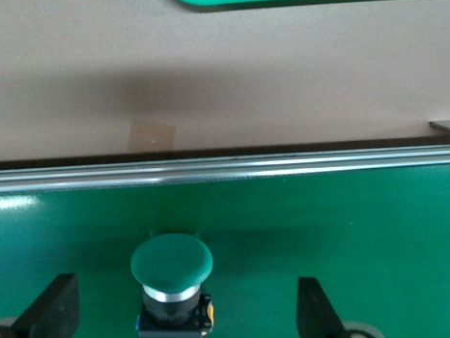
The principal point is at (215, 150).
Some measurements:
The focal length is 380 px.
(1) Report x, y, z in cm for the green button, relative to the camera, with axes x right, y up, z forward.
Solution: (-2.2, -5.6, 18.5)
